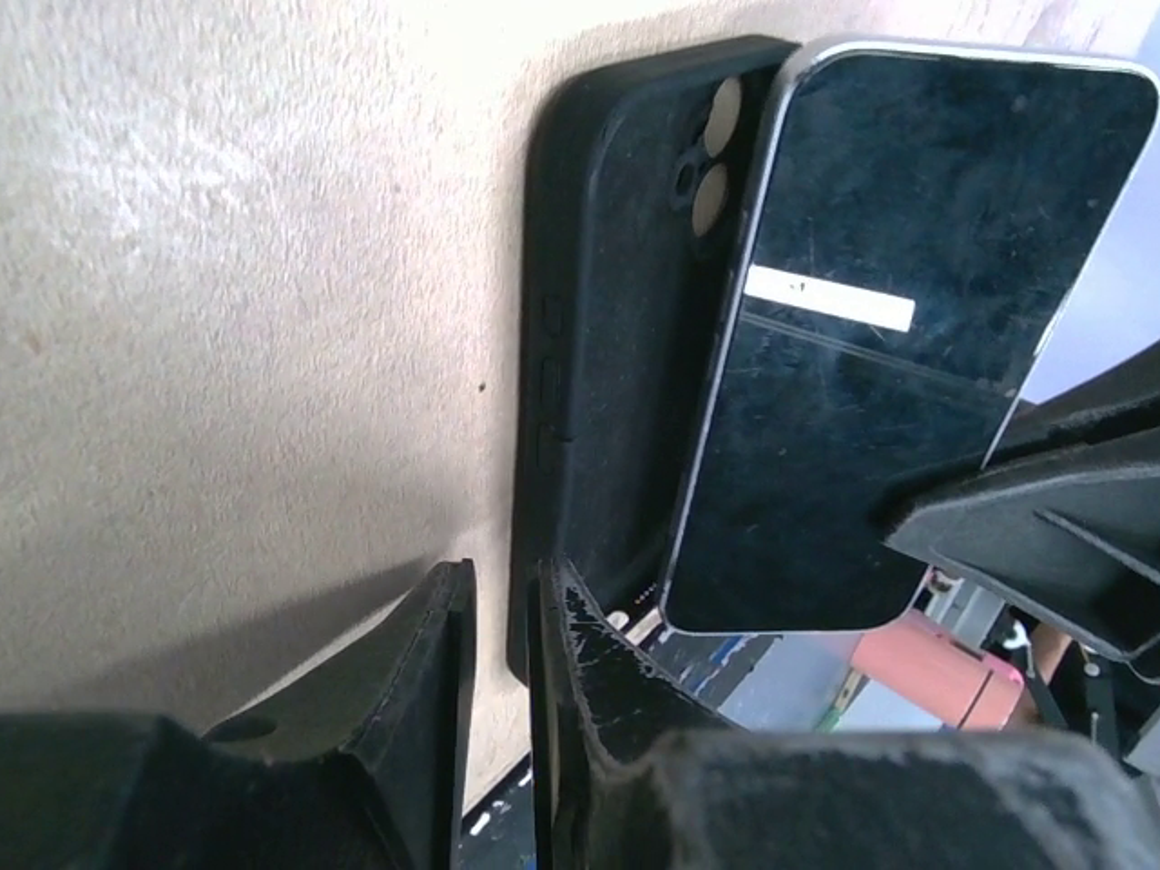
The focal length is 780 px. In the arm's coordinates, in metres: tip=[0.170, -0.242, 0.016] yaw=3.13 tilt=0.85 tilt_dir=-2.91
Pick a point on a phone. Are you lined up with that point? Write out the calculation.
Phone: pixel (890, 327)
Going straight down, the gripper lands at: (458, 541)
Gap right in the picture: about 0.083 m
Gap up in the picture: about 0.031 m
Picture right, in the arm's axes = (cos(yaw), sin(yaw)) = (cos(3.13), sin(3.13)) = (-1.000, 0.012)
Picture up, in the arm's axes = (-sin(yaw), cos(yaw)) = (-0.012, -1.000)
Move = gap right * picture right + gap up * picture up = 0.083 * (-1.000, 0.012) + 0.031 * (-0.012, -1.000) = (-0.083, -0.030) m
New position = tip + move = (0.170, -0.242) + (-0.083, -0.030) = (0.087, -0.272) m
Length of the move = sqrt((-0.083)^2 + (-0.030)^2) = 0.088 m
Lined up (within 0.02 m)? 0.088 >= 0.02, so no
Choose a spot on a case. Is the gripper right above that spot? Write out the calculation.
Case: pixel (608, 345)
Going straight down, the gripper lands at: (458, 541)
Gap right in the picture: about 0.027 m
Gap up in the picture: about 0.039 m
Picture right, in the arm's axes = (cos(yaw), sin(yaw)) = (cos(3.13), sin(3.13)) = (-1.000, 0.012)
Picture up, in the arm's axes = (-sin(yaw), cos(yaw)) = (-0.012, -1.000)
Move = gap right * picture right + gap up * picture up = 0.027 * (-1.000, 0.012) + 0.039 * (-0.012, -1.000) = (-0.027, -0.039) m
New position = tip + move = (0.170, -0.242) + (-0.027, -0.039) = (0.143, -0.281) m
Length of the move = sqrt((-0.027)^2 + (-0.039)^2) = 0.047 m
Lined up (within 0.02 m)? 0.047 >= 0.02, so no
